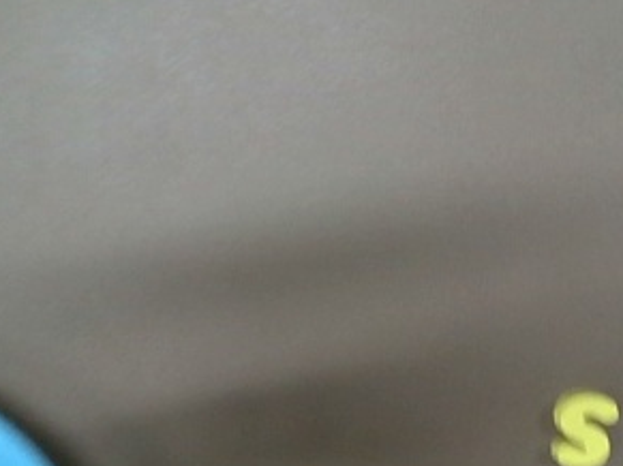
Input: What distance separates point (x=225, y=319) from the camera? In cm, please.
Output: 33.0 cm.
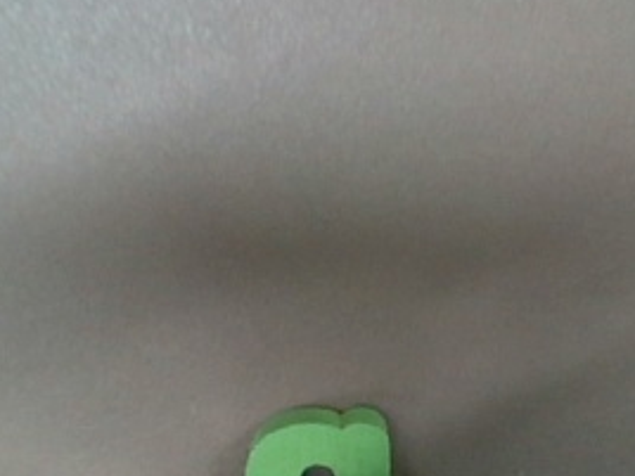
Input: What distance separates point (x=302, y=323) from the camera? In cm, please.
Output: 15.0 cm.
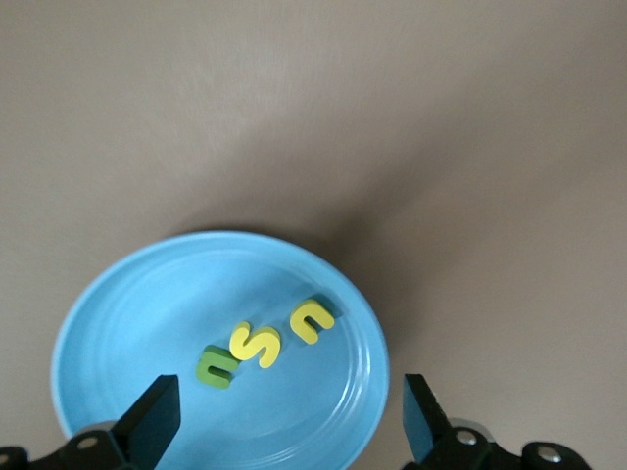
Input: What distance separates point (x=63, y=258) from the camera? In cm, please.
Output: 22.4 cm.
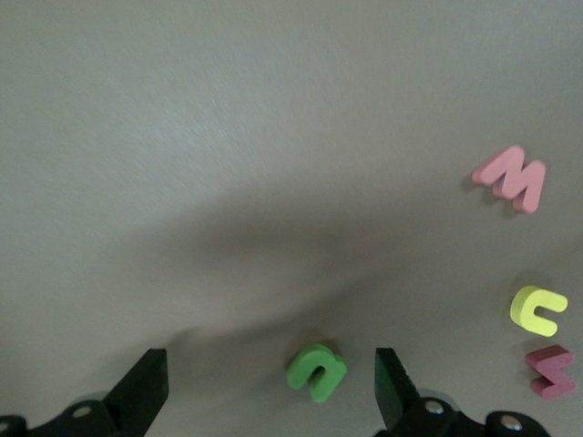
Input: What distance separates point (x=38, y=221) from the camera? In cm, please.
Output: 15.6 cm.
